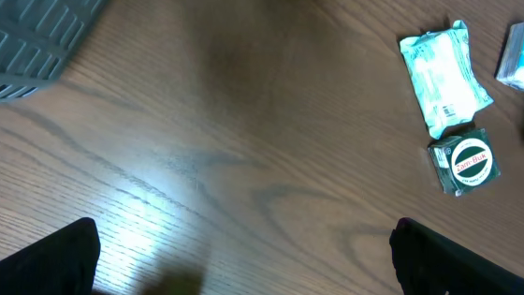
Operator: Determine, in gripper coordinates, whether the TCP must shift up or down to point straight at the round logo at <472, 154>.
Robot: Shift down.
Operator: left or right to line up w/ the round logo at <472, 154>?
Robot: It's right for the round logo at <472, 154>.
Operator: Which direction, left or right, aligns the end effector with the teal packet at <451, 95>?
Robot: right
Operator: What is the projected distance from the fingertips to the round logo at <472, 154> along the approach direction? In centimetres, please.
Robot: 23.5 cm more.
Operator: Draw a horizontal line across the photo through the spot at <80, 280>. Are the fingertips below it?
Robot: No.
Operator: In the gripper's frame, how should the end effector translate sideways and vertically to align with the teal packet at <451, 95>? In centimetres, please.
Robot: Shift 23.6 cm right and 4.3 cm down.
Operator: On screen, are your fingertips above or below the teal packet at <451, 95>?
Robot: In the frame, the fingertips are below the teal packet at <451, 95>.
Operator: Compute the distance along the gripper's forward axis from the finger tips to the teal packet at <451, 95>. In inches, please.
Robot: Around 10.0 in forward.
